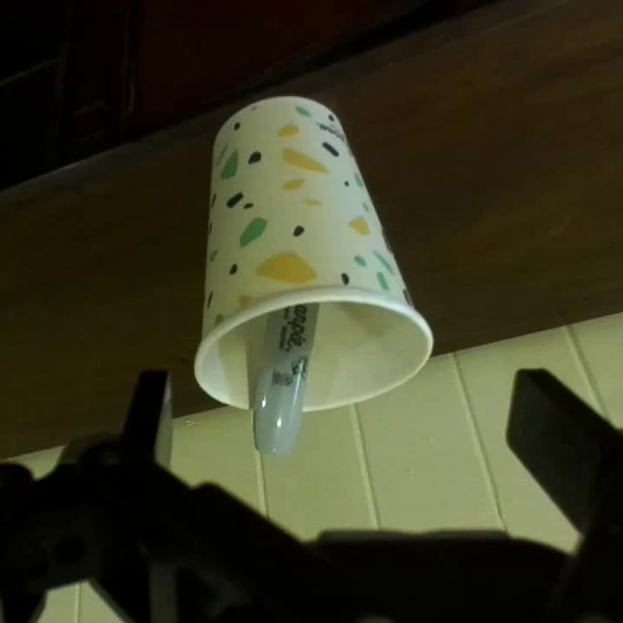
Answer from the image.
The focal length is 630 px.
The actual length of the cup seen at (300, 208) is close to 0.128 meters.
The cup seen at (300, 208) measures 0.071 meters across.
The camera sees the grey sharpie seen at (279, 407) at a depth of 0.251 meters.
